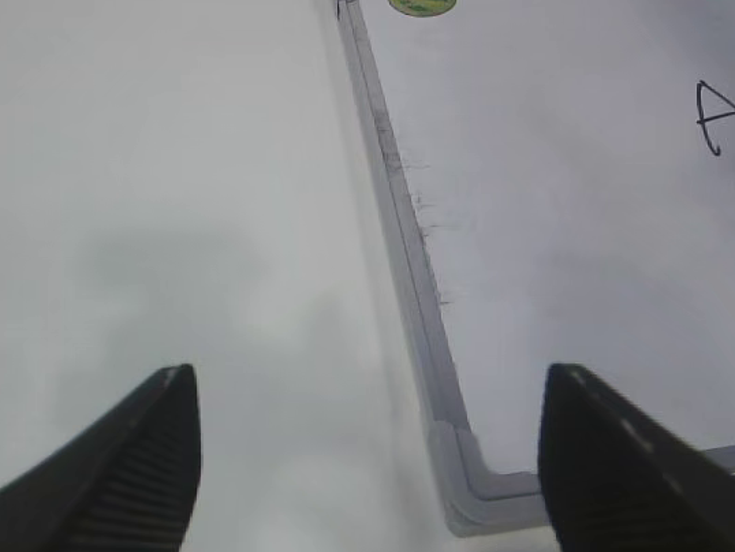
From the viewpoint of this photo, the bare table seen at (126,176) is 42.5 centimeters away.
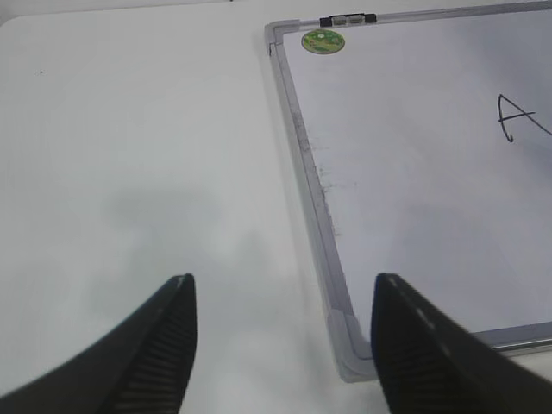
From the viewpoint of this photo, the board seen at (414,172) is 40.2 centimeters away.
